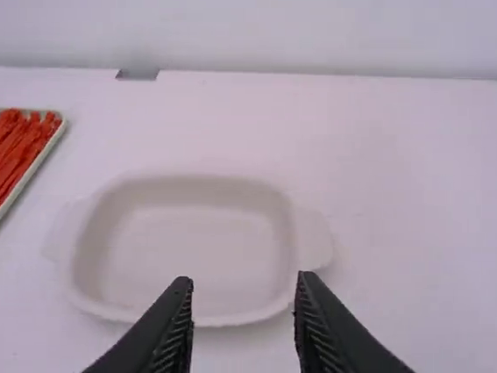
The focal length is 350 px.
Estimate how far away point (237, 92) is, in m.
0.498
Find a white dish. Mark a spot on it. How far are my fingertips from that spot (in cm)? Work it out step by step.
Where the fingertips would meet: pixel (246, 292), depth ≈ 9.5 cm
White dish: pixel (230, 233), depth ≈ 33.0 cm
Ahead = object depth − fingertip depth = 33.0 − 9.5 = 23.5 cm
Right of the fingertips ≈ -1.4 cm
Down from the fingertips ≈ 2.9 cm
Straight-line distance = √(ahead² + right² + down²) = √(23.5² + (-1.4)² + 2.9²) = 23.7 cm
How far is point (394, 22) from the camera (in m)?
0.480
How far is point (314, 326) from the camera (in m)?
0.076
